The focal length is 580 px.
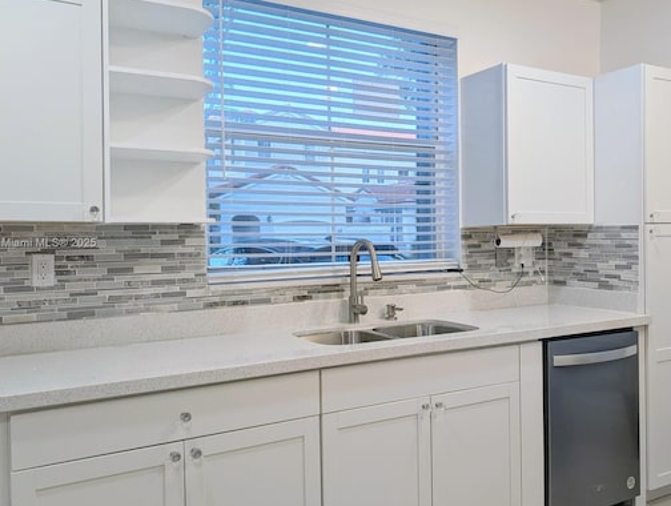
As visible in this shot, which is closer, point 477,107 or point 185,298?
point 185,298

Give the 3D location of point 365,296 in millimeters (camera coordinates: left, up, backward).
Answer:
(-140, -202, -2688)

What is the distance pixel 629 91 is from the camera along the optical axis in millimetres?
2738

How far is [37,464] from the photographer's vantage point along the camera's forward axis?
1569mm

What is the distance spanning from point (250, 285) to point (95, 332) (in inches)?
24.6

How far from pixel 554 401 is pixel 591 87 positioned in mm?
1610

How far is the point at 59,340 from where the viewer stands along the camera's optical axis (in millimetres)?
2102

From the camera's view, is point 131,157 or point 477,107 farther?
point 477,107

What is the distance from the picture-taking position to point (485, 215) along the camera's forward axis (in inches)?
111

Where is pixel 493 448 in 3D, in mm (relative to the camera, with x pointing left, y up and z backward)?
(-628, -776, -2285)

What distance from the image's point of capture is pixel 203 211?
2302 millimetres

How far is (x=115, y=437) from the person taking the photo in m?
1.65

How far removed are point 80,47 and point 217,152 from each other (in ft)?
2.26

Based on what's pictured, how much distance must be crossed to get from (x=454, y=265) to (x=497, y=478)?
3.57 feet

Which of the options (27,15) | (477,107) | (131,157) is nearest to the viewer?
(27,15)

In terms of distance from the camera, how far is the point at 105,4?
74.0 inches

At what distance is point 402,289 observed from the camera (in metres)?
2.80

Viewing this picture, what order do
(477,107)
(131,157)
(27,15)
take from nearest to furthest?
(27,15), (131,157), (477,107)

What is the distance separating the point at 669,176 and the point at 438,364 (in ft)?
5.17

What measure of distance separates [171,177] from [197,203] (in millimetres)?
140

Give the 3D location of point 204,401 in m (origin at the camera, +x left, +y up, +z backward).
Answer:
(0.40, -0.45, -1.76)

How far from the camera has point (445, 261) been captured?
9.79ft

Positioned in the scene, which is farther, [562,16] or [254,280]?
[562,16]
